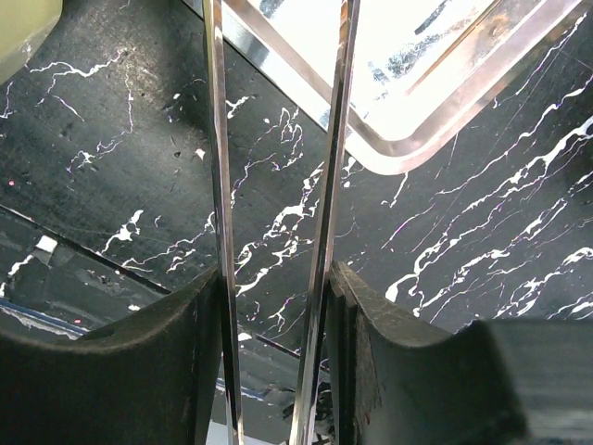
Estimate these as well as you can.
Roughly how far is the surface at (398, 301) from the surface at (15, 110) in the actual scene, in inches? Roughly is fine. Roughly 12 inches in a straight line.
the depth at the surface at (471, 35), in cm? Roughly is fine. 21 centimeters from the camera.
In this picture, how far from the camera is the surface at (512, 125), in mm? Somewhere near 254 millimeters.
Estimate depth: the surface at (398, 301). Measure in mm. Roughly 338 millimeters from the viewpoint.
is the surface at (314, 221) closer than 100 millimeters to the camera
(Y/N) N
